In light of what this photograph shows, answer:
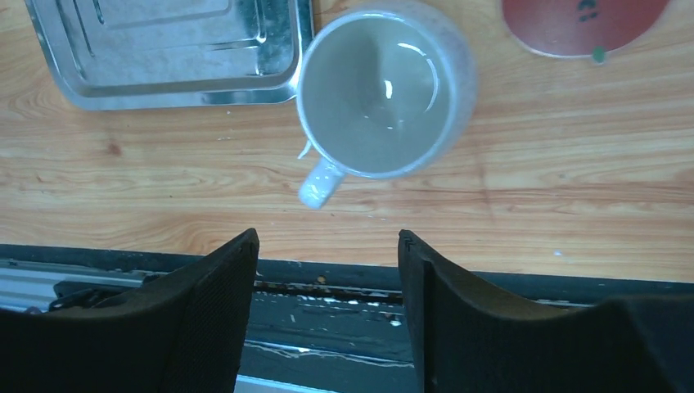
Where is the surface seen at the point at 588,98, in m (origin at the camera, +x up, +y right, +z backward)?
(0.059, 0.150, -0.213)

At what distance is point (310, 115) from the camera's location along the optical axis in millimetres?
181

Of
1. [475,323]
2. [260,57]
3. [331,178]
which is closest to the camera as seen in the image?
[475,323]

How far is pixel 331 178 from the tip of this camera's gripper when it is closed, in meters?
0.058

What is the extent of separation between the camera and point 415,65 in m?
0.234

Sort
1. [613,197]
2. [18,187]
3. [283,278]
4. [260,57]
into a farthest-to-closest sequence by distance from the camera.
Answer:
[18,187] → [283,278] → [260,57] → [613,197]

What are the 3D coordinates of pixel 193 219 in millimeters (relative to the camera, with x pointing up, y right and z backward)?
(-25, -148, -347)

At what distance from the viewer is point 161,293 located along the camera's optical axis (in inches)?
3.23

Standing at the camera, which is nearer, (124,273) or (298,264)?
(298,264)

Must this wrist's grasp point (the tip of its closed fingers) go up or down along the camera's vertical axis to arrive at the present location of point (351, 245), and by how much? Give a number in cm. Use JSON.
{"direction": "down", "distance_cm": 2.4}

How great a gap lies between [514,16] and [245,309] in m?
0.219

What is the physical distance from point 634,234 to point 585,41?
131mm

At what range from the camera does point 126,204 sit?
0.367 meters

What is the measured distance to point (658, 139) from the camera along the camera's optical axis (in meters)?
0.210

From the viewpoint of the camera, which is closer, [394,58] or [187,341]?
[187,341]

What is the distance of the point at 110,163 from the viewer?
35.3 cm

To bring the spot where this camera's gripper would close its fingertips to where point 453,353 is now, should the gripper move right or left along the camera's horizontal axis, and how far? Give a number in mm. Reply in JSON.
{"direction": "right", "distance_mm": 31}

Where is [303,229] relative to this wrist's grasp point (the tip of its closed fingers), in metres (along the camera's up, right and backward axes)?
(-0.012, -0.030, -0.162)

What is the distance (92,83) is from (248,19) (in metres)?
0.176

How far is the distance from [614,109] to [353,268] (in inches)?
8.68

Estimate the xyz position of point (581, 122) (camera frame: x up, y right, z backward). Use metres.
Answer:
(0.045, 0.149, -0.219)

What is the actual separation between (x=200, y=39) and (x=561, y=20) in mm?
250

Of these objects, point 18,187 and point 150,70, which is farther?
point 18,187

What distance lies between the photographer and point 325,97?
19.4 centimetres

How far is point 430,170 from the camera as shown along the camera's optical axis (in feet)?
0.848

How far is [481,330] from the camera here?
63 millimetres

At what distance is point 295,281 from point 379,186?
0.138m
